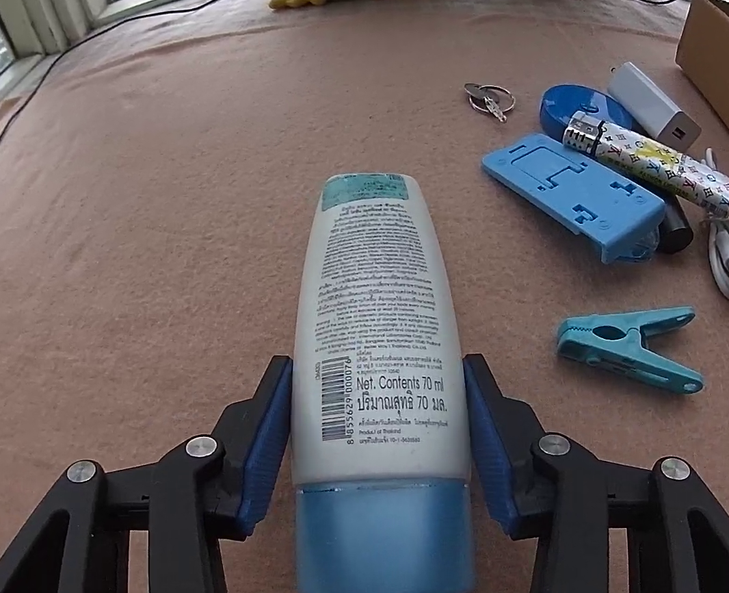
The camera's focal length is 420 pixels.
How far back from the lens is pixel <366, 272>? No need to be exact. roughly 5 inches
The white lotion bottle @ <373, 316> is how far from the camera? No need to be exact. roughly 4 inches
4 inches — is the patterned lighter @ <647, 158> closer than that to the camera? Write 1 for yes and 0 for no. 0
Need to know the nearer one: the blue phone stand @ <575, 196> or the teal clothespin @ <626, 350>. the teal clothespin
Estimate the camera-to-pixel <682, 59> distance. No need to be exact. roughly 8 inches
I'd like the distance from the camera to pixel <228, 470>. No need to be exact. roughly 3 inches
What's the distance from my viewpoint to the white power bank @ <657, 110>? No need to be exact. roughly 6 inches
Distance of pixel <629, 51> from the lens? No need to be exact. roughly 9 inches
